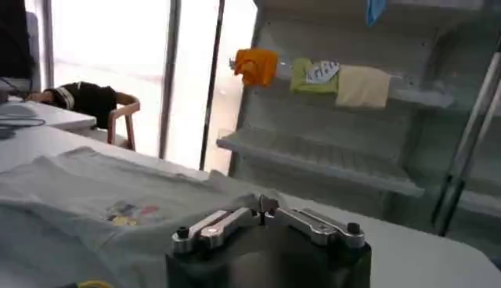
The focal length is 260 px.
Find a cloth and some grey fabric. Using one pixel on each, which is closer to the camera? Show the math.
Cloth: at (256, 60), depth ~ 110.1 cm
Grey fabric: at (63, 246), depth ~ 34.3 cm
Comparison: 34.3 < 110.1
Answer: grey fabric
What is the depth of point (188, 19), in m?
1.799
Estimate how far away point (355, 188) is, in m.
1.439
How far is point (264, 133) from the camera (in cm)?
147.6
